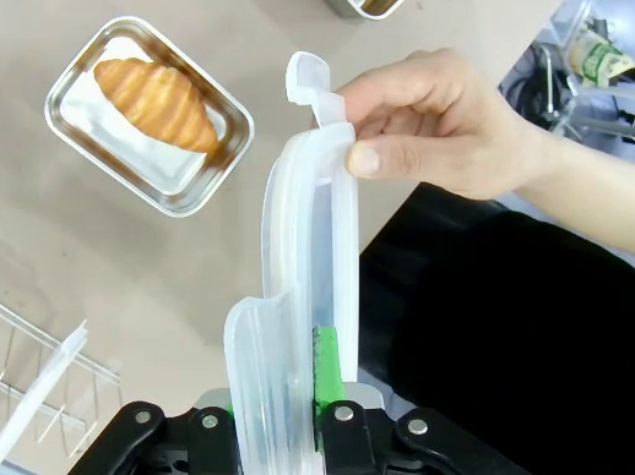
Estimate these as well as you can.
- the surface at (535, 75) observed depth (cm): 192.0
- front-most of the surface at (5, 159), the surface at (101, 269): surface at (5, 159)
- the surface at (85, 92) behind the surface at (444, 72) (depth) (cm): 16.9
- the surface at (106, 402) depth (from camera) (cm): 48.8
